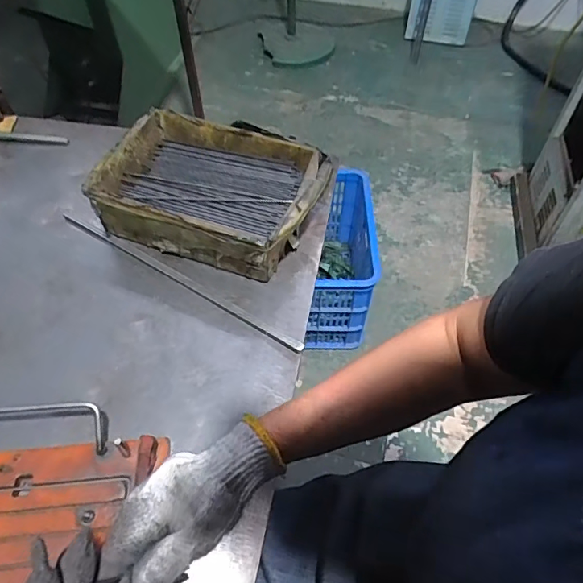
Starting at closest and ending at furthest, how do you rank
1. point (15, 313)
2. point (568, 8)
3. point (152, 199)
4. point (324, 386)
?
point (324, 386), point (15, 313), point (152, 199), point (568, 8)

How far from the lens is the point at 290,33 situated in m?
2.52

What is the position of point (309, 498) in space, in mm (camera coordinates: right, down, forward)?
(21, 236, 540)

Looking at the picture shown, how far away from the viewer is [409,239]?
1535 millimetres

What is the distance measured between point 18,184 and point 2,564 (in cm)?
49.9

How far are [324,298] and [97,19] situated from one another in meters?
1.46

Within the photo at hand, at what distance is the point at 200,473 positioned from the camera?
32.1cm

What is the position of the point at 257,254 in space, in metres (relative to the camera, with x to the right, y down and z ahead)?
(-0.037, -0.040, 0.510)

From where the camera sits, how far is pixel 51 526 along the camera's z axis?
0.39 m

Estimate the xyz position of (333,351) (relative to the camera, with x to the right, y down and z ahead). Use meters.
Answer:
(0.115, 0.164, 1.295)

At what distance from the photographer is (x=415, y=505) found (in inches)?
17.65

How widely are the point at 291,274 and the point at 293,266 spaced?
0.01 m

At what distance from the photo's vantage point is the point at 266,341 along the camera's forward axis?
1.687 ft

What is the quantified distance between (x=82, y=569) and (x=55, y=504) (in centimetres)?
15.8

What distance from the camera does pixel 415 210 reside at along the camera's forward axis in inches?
63.72

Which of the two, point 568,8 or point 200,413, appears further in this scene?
point 568,8

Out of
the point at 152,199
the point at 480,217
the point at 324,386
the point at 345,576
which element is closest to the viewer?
the point at 324,386

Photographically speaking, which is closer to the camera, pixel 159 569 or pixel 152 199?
pixel 159 569

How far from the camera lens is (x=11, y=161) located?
702mm

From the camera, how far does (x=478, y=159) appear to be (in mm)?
1691

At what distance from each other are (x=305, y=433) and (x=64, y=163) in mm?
565

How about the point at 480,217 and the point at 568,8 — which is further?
the point at 568,8

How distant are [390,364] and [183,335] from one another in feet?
0.80
